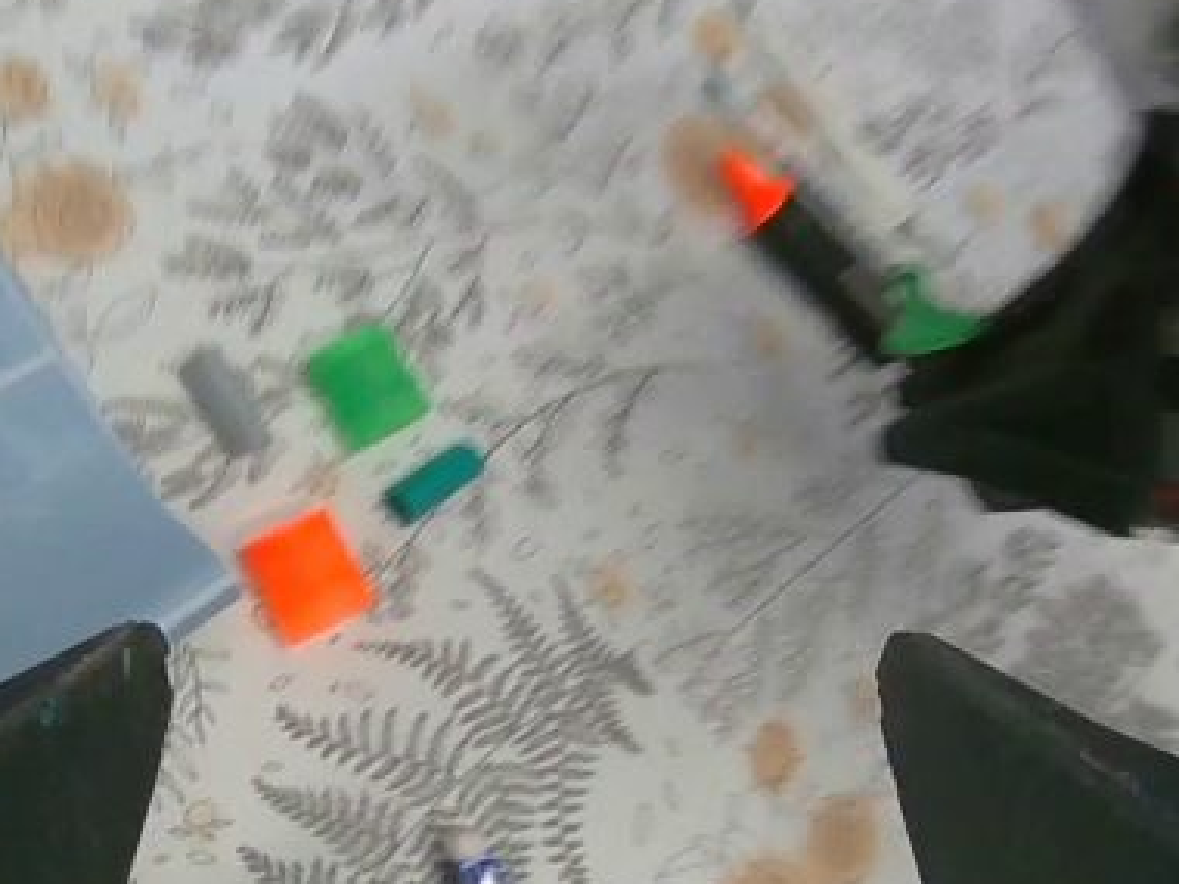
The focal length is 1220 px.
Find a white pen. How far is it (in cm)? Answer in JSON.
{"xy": [479, 879], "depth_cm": 33.4}
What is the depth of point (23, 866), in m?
0.109
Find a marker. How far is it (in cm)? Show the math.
Location: (783, 227)
Endpoints: (721, 156), (888, 335)
Apparent size = sqrt((888 - 721)**2 + (335 - 156)**2) = 245 px
Physical size ~ 8.9 cm
Distance = focal length * physical size / apparent size = 1220 * 8.9 / 245 = 44.3 cm
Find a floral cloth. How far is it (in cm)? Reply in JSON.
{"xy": [286, 48], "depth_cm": 37.6}
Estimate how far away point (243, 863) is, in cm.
31.9
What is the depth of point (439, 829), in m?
0.345
